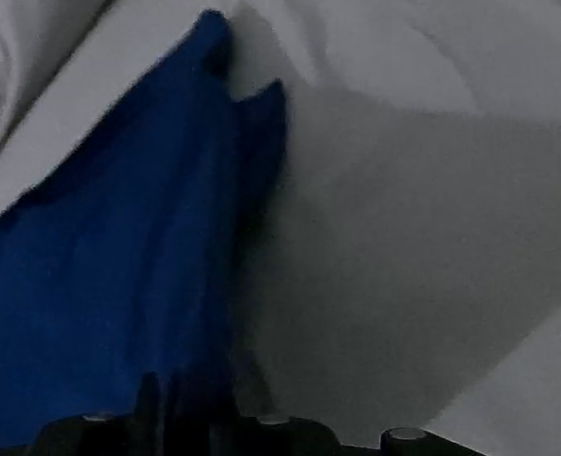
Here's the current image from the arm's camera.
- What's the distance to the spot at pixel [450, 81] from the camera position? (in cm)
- Roughly 24.1 cm from the viewpoint.
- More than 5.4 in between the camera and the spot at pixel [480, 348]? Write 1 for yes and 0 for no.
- 1
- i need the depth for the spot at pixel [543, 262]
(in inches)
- The spot at pixel [543, 262] sits about 7.0 in away.
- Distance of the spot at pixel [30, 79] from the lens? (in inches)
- Roughly 25.3 in.
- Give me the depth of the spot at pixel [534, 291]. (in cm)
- It's about 17.6 cm away.
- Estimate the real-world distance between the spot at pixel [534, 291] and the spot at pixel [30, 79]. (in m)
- Straight line: 0.613 m.
